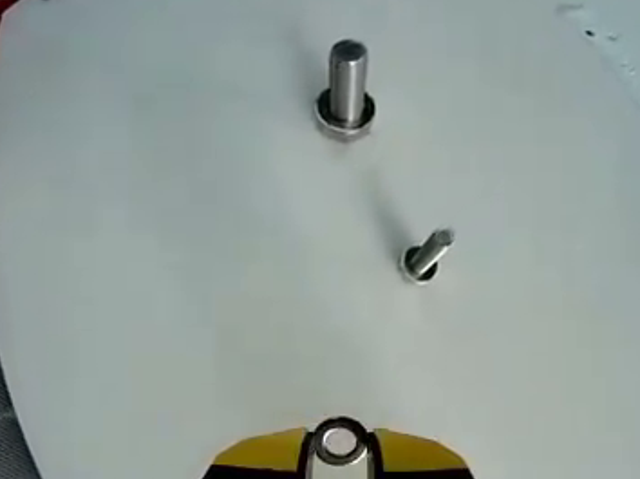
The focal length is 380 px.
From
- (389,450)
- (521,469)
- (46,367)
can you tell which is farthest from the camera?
(46,367)

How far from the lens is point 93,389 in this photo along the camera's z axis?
0.19 m

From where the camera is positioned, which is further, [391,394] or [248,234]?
[248,234]

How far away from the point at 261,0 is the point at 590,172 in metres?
0.29

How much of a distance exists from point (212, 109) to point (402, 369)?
205 mm

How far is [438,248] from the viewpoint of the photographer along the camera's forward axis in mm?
160

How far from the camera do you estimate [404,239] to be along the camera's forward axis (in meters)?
0.21

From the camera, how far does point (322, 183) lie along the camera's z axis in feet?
0.74

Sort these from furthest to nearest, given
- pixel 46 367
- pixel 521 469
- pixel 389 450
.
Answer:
pixel 46 367 → pixel 521 469 → pixel 389 450

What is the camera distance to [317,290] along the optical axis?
0.683 feet

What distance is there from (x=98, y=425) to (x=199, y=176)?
0.560 ft

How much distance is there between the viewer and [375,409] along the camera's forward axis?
0.616ft

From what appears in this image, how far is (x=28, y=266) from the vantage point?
0.22m

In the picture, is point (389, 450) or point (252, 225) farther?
point (252, 225)

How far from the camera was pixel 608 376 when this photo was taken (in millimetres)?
184

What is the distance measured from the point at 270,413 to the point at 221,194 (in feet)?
0.43

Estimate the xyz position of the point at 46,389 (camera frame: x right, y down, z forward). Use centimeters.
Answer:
(-18.4, 9.7, 19.4)

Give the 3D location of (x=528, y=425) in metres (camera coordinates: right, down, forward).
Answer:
(0.122, 0.106, 0.180)

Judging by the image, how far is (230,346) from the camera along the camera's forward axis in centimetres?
20.1

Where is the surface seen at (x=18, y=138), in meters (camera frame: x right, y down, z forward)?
(-0.267, -0.096, 0.257)

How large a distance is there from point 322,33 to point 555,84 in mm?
190

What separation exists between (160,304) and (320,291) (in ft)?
0.31
